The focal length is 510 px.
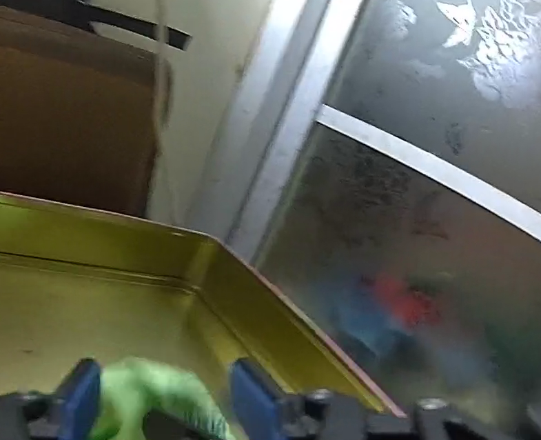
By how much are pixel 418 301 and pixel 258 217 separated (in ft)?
0.705

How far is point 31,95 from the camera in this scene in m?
0.399

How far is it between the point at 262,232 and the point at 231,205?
0.051 metres

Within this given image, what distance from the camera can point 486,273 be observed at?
0.470 meters

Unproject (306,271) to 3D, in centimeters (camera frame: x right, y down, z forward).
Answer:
(4.1, 5.8, 58.5)

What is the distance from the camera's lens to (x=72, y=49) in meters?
0.412

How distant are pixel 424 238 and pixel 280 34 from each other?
280 mm

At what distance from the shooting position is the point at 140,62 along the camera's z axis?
47.6 centimetres

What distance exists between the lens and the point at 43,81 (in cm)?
40.2

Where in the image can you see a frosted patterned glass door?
(506, 122)

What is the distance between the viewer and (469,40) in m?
0.476

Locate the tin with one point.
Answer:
[58,287]

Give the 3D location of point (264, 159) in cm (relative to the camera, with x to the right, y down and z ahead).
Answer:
(-0.6, -7.1, 60.9)

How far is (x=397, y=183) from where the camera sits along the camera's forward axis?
523 millimetres

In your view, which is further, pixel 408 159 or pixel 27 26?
pixel 408 159

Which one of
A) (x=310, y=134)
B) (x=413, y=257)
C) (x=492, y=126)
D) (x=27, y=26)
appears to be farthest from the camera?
(x=310, y=134)

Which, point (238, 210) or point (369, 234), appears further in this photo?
point (238, 210)

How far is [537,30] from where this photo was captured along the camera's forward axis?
0.435 meters

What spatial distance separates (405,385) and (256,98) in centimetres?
36.0
